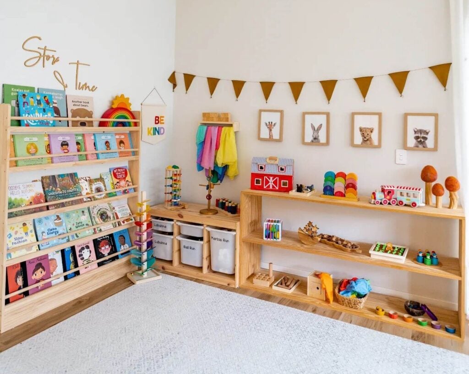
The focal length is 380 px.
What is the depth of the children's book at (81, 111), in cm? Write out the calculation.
Edges: (80, 95), (80, 126)
Actual size ≈ 23.1 cm
Size in pixels = 126 − 95 = 31 px
Depth = focal length × actual size / size in pixels = 380 × 23.1 / 31 = 283.2 cm
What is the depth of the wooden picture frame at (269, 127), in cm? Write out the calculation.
Edges: (270, 109), (270, 141)
Actual size ≈ 27.3 cm
Size in pixels = 141 − 109 = 32 px
Depth = focal length × actual size / size in pixels = 380 × 27.3 / 32 = 324.2 cm
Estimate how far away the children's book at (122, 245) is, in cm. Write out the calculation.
Edges: (119, 230), (126, 256)
Actual size ≈ 22.5 cm
Size in pixels = √((126 − 119)² + (256 − 230)²) = 27 px
Depth = focal length × actual size / size in pixels = 380 × 22.5 / 27 = 316.7 cm
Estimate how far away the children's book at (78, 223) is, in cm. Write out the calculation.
Edges: (75, 209), (82, 237)
Actual size ≈ 21.5 cm
Size in pixels = √((82 − 75)² + (237 − 209)²) = 29 px
Depth = focal length × actual size / size in pixels = 380 × 21.5 / 29 = 281.7 cm
